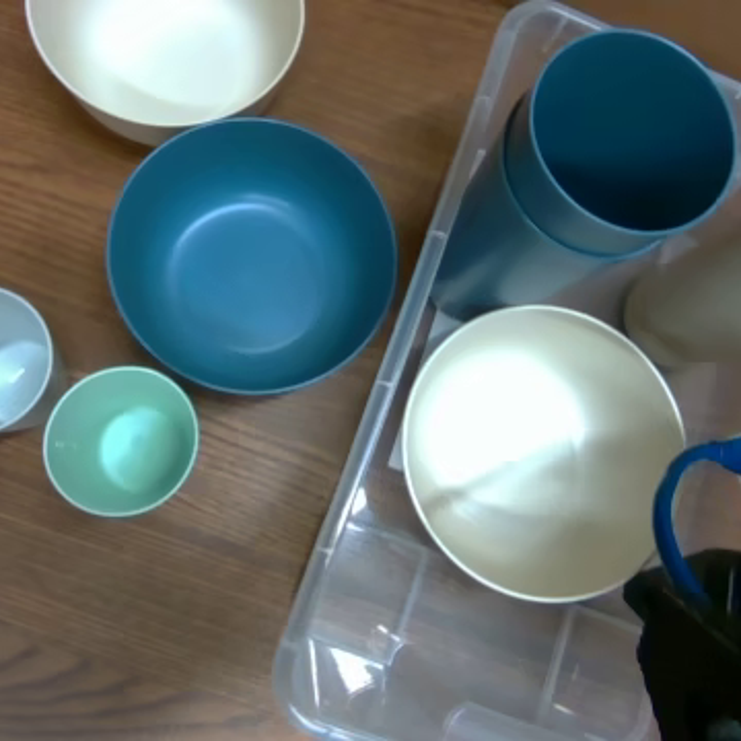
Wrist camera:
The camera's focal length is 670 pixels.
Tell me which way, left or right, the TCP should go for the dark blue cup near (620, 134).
Right

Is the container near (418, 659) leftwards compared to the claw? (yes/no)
No

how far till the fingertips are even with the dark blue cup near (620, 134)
26 cm

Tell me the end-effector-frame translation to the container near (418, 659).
Right: 6 cm; down: 28 cm; forward: 23 cm

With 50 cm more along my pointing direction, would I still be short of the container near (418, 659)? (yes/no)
No

